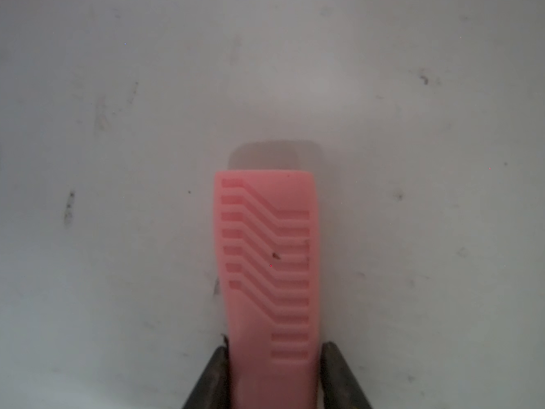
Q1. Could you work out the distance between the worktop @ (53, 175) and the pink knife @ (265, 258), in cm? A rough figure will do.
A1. Just about 9 cm.

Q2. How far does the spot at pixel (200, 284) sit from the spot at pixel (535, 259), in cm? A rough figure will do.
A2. Roughly 12 cm in a straight line.

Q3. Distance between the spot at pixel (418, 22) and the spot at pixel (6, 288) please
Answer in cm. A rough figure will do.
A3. Looks like 18 cm.

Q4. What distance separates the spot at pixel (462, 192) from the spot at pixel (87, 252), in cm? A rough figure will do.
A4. Best guess: 14 cm.

